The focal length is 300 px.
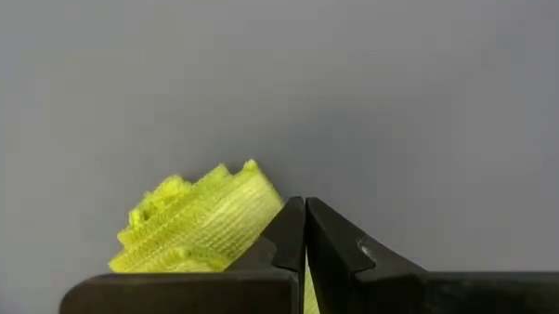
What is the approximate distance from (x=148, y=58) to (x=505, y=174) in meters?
0.169

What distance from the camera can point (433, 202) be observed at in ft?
0.452

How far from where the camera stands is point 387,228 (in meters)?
0.141

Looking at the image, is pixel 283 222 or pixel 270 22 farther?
pixel 270 22

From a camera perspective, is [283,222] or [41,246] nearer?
[283,222]

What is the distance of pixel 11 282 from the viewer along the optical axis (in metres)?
0.157

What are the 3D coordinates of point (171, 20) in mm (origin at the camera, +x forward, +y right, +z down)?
(134, -49, -61)

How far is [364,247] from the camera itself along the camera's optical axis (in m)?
0.068

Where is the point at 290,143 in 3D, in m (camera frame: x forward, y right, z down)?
(0.138, 0.005, -0.006)

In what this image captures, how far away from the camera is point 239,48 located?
5.28 inches

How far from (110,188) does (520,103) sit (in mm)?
192

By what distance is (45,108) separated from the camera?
0.144 metres

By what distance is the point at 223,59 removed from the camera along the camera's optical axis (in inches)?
5.32

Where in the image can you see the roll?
[255,208]

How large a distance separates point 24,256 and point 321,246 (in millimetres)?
167

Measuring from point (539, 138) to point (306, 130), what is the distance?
0.329ft

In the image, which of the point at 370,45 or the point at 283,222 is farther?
the point at 370,45

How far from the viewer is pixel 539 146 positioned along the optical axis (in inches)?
5.15
